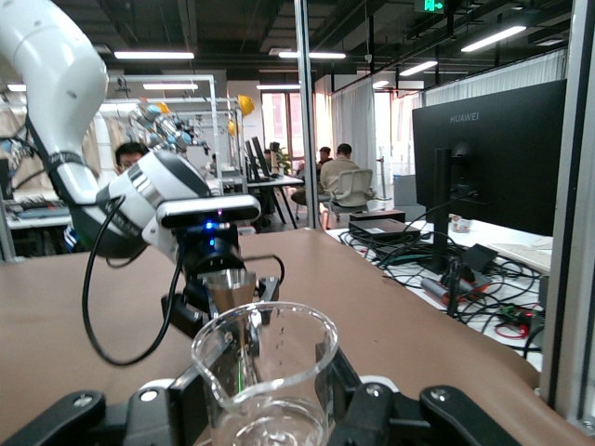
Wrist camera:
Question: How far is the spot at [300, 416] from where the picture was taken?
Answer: 125 mm

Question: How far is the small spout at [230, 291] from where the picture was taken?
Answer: 377 mm

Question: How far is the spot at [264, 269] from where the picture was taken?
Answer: 1037 mm

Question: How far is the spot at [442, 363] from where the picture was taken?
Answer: 552 mm

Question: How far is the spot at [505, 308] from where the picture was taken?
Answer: 702 mm

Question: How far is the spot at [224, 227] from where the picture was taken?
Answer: 401 mm

